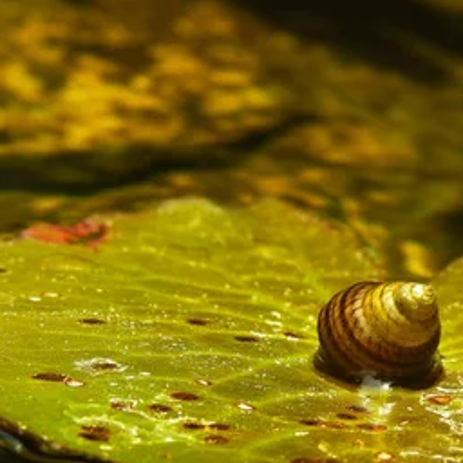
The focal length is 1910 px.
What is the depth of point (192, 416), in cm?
29.4
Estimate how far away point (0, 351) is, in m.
0.31
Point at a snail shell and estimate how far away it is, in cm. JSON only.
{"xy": [380, 333], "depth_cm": 30.6}
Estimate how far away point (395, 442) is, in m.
0.29
